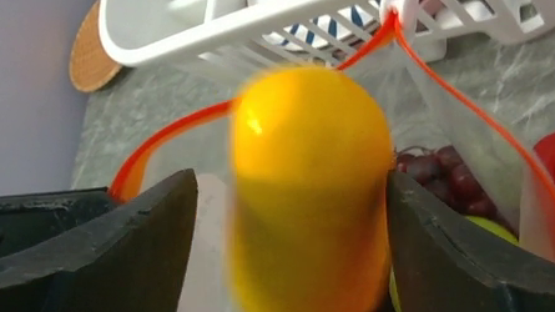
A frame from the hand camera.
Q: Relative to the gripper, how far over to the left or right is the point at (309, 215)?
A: Right 0.6 centimetres
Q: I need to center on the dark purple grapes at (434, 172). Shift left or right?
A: Right
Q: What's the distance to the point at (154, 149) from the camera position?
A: 17.2 centimetres
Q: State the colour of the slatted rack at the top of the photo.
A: The slatted rack is white.
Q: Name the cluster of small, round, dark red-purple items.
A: grapes
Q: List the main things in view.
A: gripper fingers, yellow-orange object, grapes, clear bag with orange edging, white rack, grey countertop
